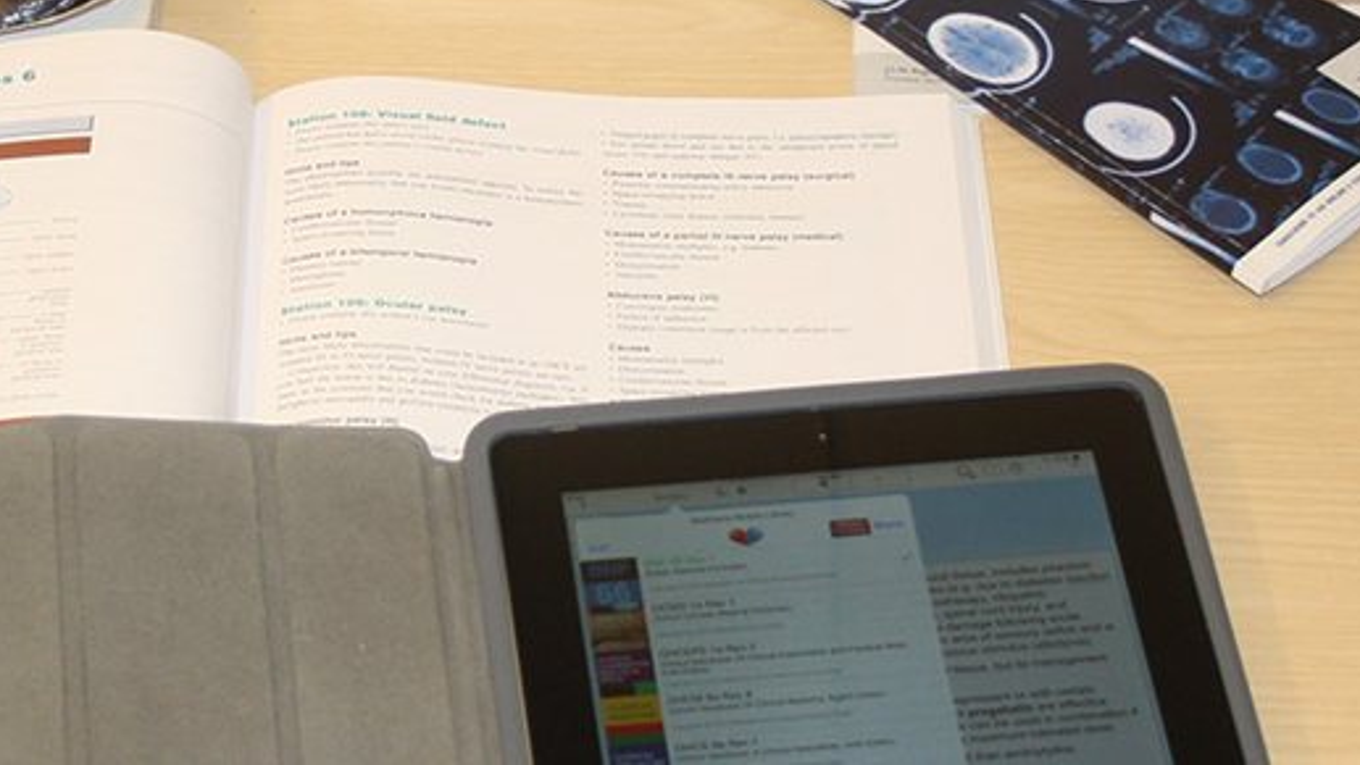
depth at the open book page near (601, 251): 41 in.
